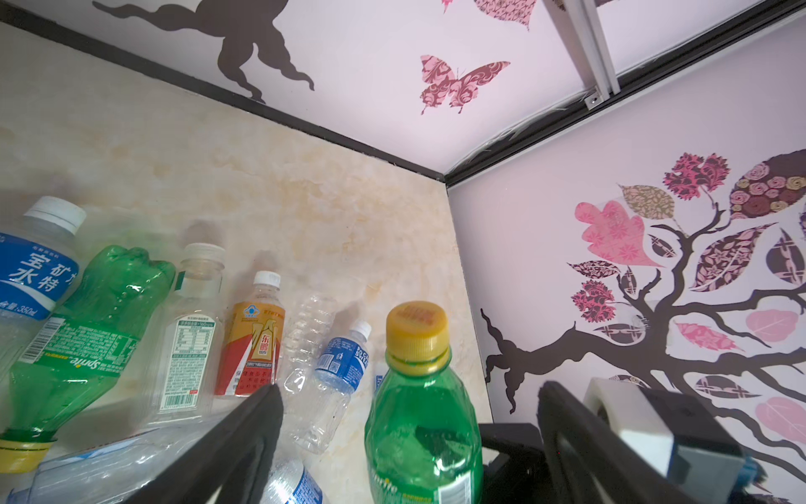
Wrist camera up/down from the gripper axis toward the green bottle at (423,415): Down.
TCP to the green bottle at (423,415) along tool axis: 2 cm.
